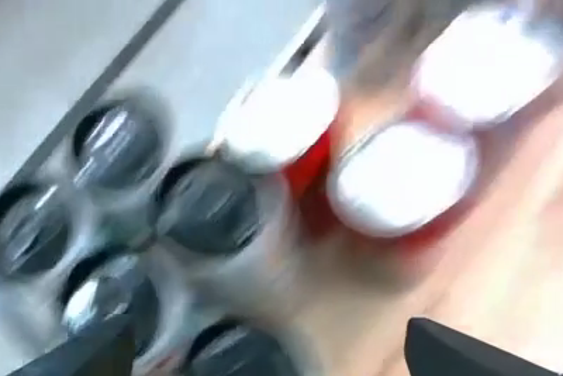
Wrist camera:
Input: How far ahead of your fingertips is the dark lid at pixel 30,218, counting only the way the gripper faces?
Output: 4.5 in along the approach axis.
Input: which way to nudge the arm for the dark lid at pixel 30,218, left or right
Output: Left for the dark lid at pixel 30,218.
